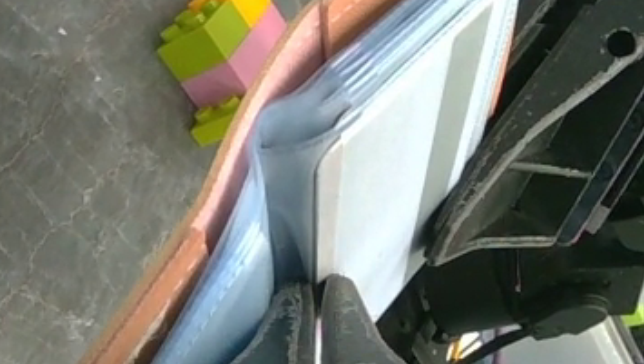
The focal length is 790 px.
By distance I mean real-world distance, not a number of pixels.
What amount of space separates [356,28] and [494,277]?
373 millimetres

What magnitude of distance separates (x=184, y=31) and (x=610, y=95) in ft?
0.69

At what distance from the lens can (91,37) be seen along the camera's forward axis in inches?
13.40

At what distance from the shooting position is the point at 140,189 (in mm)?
340

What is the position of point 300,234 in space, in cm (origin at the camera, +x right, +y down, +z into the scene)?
(-0.3, 0.9, 12.6)

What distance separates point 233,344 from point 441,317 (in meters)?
0.39

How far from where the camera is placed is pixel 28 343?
0.899 feet

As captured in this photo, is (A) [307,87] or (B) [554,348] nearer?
(A) [307,87]

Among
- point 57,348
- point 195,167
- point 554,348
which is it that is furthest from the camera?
point 554,348

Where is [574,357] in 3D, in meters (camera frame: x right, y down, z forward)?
(0.244, 0.171, 0.753)

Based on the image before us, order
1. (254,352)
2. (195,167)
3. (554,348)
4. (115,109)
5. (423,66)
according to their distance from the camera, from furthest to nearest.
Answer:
(554,348)
(195,167)
(115,109)
(423,66)
(254,352)

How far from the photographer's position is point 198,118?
1.245 feet

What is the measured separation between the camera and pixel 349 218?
0.13 meters

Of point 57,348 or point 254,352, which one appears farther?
point 57,348

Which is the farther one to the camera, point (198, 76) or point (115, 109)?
point (198, 76)

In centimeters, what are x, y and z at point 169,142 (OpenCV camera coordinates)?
(-7.0, -1.8, 36.4)

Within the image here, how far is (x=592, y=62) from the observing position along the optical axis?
0.21 metres

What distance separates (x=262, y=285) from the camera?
0.413ft

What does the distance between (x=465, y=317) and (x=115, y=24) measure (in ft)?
0.90

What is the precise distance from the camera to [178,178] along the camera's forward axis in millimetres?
363

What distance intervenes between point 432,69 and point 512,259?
0.35m

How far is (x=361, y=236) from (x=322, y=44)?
0.04 metres

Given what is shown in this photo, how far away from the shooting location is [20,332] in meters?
0.27
